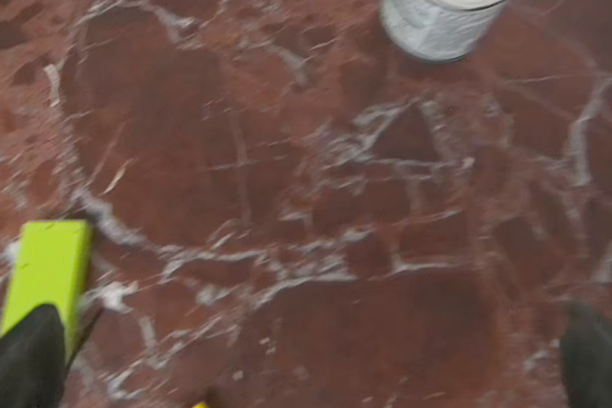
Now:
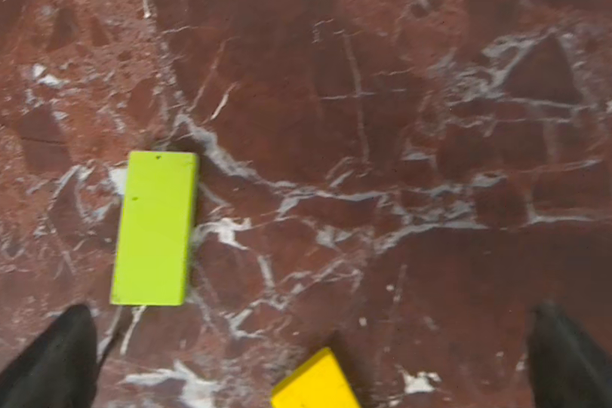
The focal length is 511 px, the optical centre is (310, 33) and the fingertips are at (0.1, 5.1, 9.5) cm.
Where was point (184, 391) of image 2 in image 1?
out of view
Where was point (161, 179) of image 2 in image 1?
[50, 246]
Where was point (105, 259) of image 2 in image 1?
out of view
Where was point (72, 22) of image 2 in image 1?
out of view
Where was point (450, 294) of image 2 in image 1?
[322, 343]
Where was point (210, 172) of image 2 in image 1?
[102, 240]
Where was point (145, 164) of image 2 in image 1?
[36, 234]
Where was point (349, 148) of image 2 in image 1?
[231, 211]
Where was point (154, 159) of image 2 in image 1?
[45, 228]
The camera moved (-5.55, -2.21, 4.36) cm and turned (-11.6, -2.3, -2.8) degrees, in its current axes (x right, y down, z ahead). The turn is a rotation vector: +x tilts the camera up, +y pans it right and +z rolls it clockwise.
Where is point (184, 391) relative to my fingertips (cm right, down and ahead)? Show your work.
In image 1: out of view, so can't triangulate
Estimated depth: about 21.9 cm
Right of the camera: about -5.4 cm
Down from the camera: about 14.4 cm
From the fingertips = (right, down, depth) - fingertips = (-5.4, 14.4, 21.9) - (0.1, 5.1, 9.5) = (-5.5, 9.3, 12.4) cm
If I closed now, would that point be between the fingertips? no
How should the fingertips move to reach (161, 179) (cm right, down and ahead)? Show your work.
In image 1: (50, 246)
Lens distortion: small
Corrected for the turn = (50, 246) rotated by (11.6, 2.3, 2.8) degrees = (82, 119)
Shift in x = 82 - 161 = -79 px
Pixels from centre = 82 - 310 = -228 px
Depth = (focal length * move right - pixels from centre * move ahead) / shift = (511 * (-5.55) - (-228) * 4.36) / (-79) = (-2836.05 - (-994.08)) / (-79) = -1841.97 / (-79) = 23.3 cm
Right of the camera: about -6.8 cm
Down from the camera: about 6.2 cm
From the fingertips = (right, down, depth) - fingertips = (-6.8, 6.2, 23.3) - (0.1, 5.1, 9.5) = (-6.9, 1.1, 13.8) cm
If I closed now, would that point be between the fingertips? no
